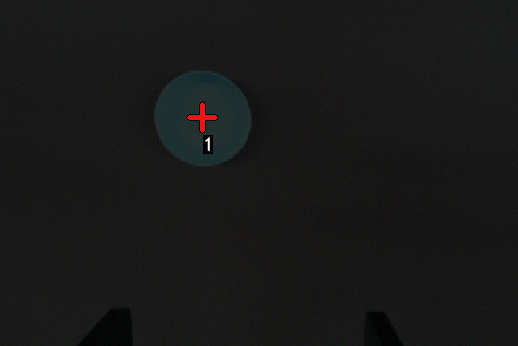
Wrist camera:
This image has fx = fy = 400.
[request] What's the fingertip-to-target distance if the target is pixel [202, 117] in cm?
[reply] About 40.8 cm straight-line.
